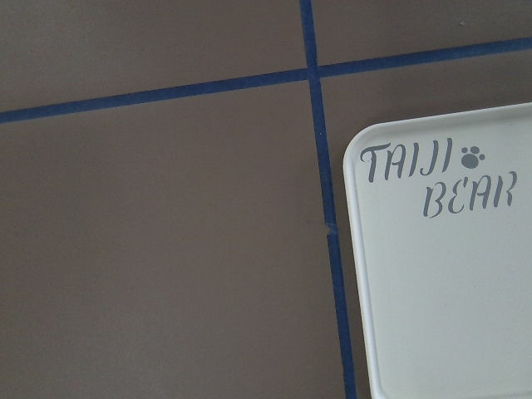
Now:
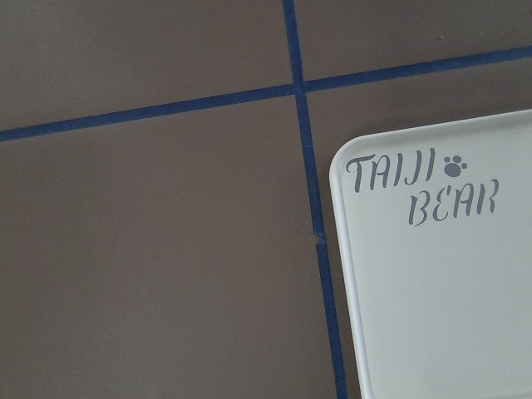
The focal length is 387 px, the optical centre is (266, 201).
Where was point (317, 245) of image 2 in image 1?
[329, 236]
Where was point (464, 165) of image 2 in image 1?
[481, 156]
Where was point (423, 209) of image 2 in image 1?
[438, 200]
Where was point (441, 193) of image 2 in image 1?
[458, 184]
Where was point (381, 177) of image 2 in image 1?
[396, 167]
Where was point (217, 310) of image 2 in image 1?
[224, 301]
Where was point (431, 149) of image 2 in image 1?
[449, 139]
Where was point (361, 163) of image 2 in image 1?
[375, 152]
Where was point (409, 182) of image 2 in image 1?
[425, 173]
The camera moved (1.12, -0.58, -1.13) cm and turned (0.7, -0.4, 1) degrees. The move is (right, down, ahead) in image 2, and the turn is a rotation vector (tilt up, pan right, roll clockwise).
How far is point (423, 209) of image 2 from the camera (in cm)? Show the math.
Match in image 1: (438, 200)
Lens distortion: small
With the camera's turn undone = (438, 200) rotated by (-0.7, 0.4, -1) degrees = (441, 202)
Parallax in x = 441 - 423 = 18 px
Pixels from centre = 441 - 266 = 175 px
Depth = (focal length × move right - pixels from centre × move ahead) / parallax = (387 × 1.12 - 175 × (-1.13)) / 18 = (433.44 - (-197.75)) / 18 = 631.19 / 18 = 35.1 cm
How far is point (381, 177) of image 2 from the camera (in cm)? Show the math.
Match in image 1: (396, 167)
Lens distortion: small
With the camera's turn undone = (396, 167) rotated by (-0.7, 0.4, -1) degrees = (398, 169)
Parallax in x = 398 - 381 = 17 px
Pixels from centre = 398 - 266 = 132 px
Depth = (focal length × move right - pixels from centre × move ahead) / parallax = (387 × 1.12 - 132 × (-1.13)) / 17 = (433.44 - (-149.16)) / 17 = 582.6 / 17 = 34.3 cm
